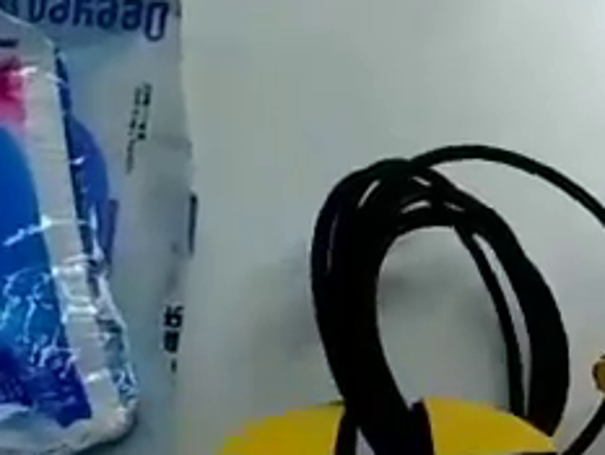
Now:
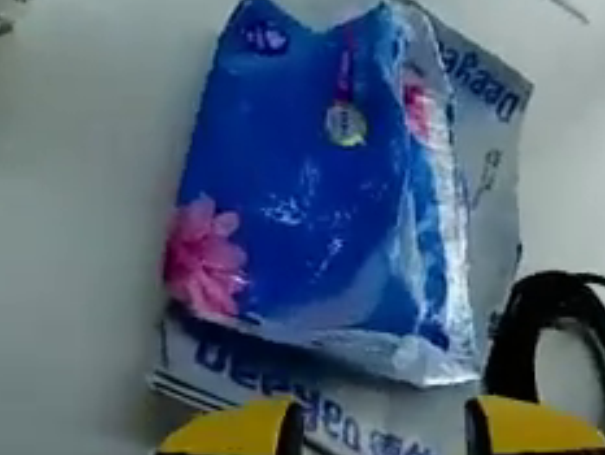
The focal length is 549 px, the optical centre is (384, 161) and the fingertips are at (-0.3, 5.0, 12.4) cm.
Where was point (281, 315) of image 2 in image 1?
out of view
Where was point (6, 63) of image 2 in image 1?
out of view
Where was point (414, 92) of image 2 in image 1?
[7, 70]
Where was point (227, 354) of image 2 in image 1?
out of view
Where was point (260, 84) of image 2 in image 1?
out of view
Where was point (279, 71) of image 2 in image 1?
out of view
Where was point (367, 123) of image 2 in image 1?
out of view
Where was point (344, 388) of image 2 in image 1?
out of view
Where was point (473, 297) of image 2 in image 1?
[126, 300]
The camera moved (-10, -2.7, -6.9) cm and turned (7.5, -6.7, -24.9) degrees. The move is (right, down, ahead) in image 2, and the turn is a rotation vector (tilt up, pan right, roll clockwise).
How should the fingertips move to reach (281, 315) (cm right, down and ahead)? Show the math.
Same point in image 1: out of view, so can't triangulate
Depth by eye ≈ 14.0 cm
Right of the camera ≈ -2.7 cm
Down from the camera ≈ 4.1 cm
Offset = (right, down, depth) − fingertips = (-2.7, 4.1, 14.0) − (-0.3, 5.0, 12.4) = (-2.4, -0.9, 1.6) cm
Is that point where the fingertips would close? no
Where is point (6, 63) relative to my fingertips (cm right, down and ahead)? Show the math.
Same point in image 1: out of view, so can't triangulate
Depth by eye ≈ 14.9 cm
Right of the camera ≈ -12.6 cm
Down from the camera ≈ -3.3 cm
Offset = (right, down, depth) − fingertips = (-12.6, -3.3, 14.9) − (-0.3, 5.0, 12.4) = (-12.3, -8.3, 2.5) cm
Is that point where the fingertips would close? no
